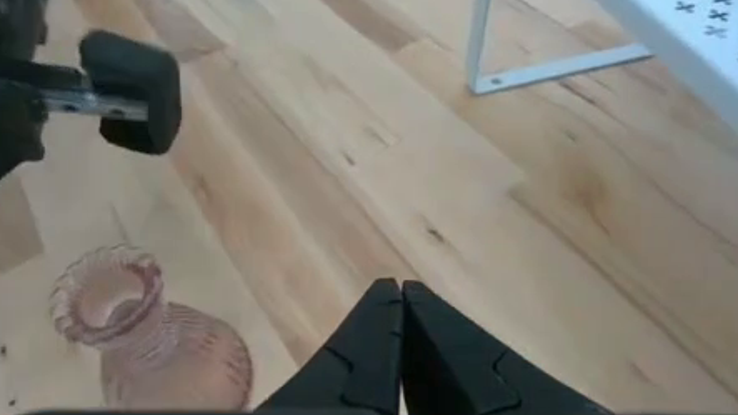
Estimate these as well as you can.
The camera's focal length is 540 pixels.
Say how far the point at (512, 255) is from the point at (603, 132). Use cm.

Approximately 11.8 centimeters.

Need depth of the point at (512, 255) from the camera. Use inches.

Approximately 11.7 inches.

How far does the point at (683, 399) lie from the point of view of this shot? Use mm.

Approximately 246 millimeters.

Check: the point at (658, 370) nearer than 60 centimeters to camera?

Yes.

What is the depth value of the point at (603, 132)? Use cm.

Approximately 35.2 centimeters.

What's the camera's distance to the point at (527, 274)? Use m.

Approximately 0.288 meters.

